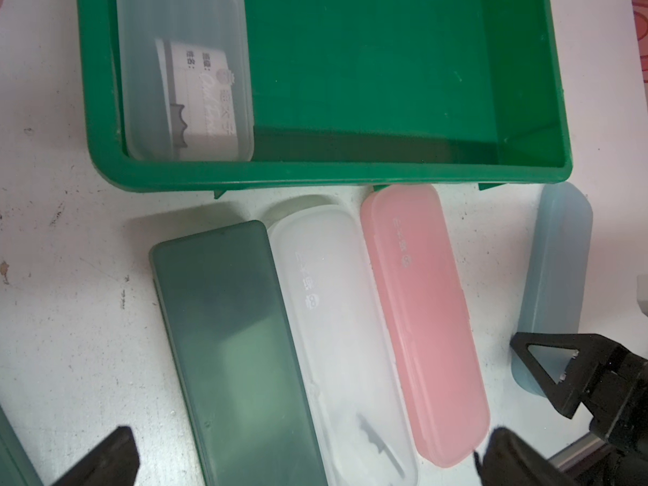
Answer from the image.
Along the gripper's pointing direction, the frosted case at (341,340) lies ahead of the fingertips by 134mm.
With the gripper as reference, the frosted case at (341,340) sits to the right.
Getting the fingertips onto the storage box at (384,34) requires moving 65mm to the right, 99mm up and 287mm forward.
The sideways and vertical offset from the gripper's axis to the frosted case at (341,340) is 23mm to the right and 81mm down.
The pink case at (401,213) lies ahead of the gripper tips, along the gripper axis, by 202mm.
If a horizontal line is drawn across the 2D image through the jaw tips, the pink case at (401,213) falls above it.
